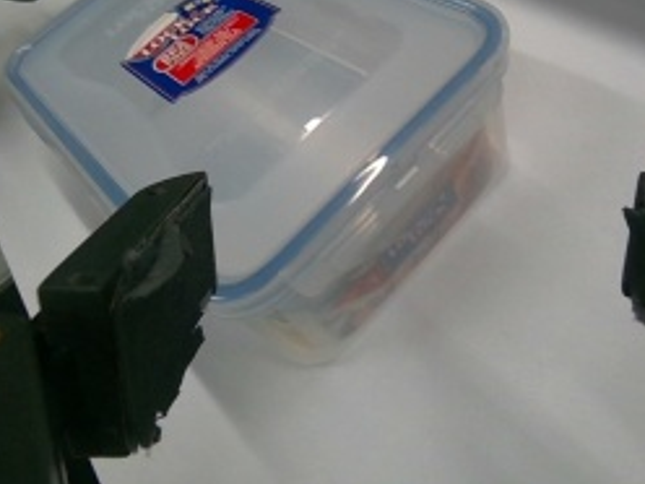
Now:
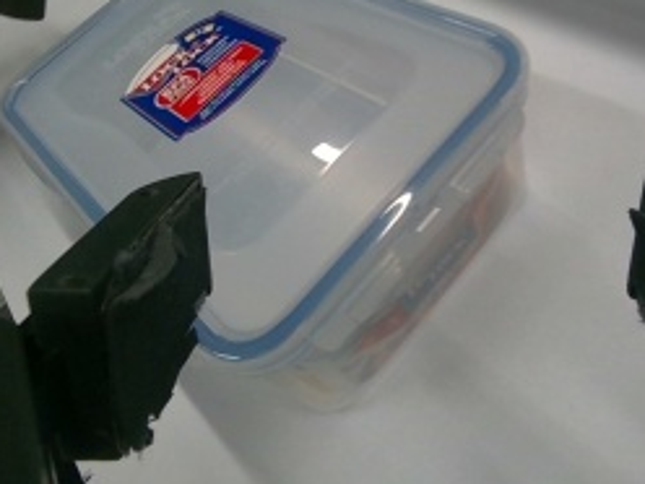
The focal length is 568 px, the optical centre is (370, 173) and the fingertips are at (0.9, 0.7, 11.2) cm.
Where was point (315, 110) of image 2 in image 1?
[301, 80]
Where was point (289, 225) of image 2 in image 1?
[272, 182]
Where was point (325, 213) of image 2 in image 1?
[306, 172]
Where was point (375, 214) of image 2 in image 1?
[353, 175]
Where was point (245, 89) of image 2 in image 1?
[240, 55]
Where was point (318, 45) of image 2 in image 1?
[309, 17]
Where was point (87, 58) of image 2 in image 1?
[89, 26]
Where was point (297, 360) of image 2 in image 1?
[278, 305]
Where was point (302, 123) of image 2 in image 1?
[288, 92]
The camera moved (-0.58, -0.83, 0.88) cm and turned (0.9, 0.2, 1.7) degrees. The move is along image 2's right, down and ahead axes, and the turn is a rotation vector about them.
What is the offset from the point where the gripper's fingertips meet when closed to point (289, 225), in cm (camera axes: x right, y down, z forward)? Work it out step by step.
In image 1: (272, 182)
Lens distortion: small
With the camera's turn undone = (272, 182) rotated by (-0.9, -0.2, -1.7) degrees = (270, 194)
Shift in y = 194 − 225 = -31 px
Pixels from centre = 194 − 173 = 21 px
Depth = (focal length × move down − pixels from centre × move ahead) / shift = (568 × (-0.83) − 21 × 0.88) / (-31) = (-471.44 − 18.48) / (-31) = -489.92 / (-31) = 15.8 cm
Right of the camera = (x − centre x) × depth / focal length = (289 − 370) × 15.8 / 568 = -2.3 cm
Down from the camera = (y − centre y) × depth / focal length = (225 − 173) × 15.8 / 568 = 1.4 cm
From the fingertips = (right, down, depth) − fingertips = (-2.3, 1.4, 15.8) − (0.9, 0.7, 11.2) = (-3.2, 0.7, 4.6) cm
Would the fingertips close on that exact spot? no
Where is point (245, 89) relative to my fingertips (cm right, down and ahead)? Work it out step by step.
In image 1: (240, 55)
Lens distortion: small
With the camera's turn undone = (240, 55) rotated by (-0.9, -0.2, -1.7) degrees = (235, 68)
Shift in y = 68 − 89 = -21 px
Pixels from centre = 68 − 173 = -105 px
Depth = (focal length × move down − pixels from centre × move ahead) / shift = (568 × (-0.83) − (-105) × 0.88) / (-21) = (-471.44 − (-92.4)) / (-21) = -379.04 / (-21) = 18.0 cm
Right of the camera = (x − centre x) × depth / focal length = (245 − 370) × 18.0 / 568 = -4.0 cm
Down from the camera = (y − centre y) × depth / focal length = (89 − 173) × 18.0 / 568 = -2.7 cm
From the fingertips = (right, down, depth) − fingertips = (-4.0, -2.7, 18.0) − (0.9, 0.7, 11.2) = (-4.9, -3.4, 6.8) cm
Would the fingertips close on that exact spot? no
